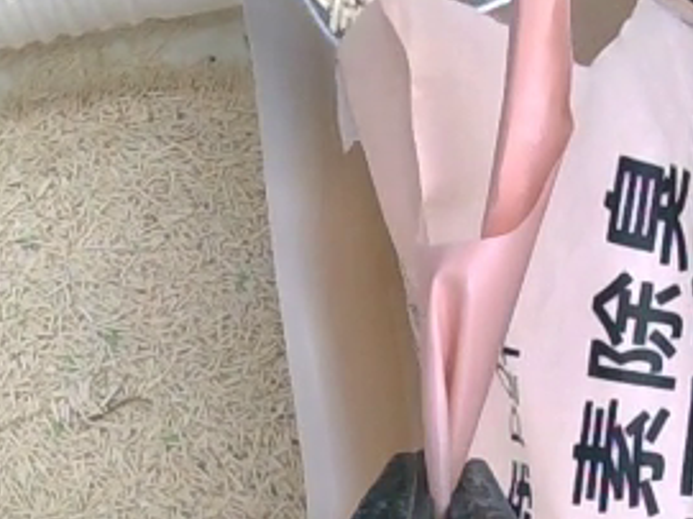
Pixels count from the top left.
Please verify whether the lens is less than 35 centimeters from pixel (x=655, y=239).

yes

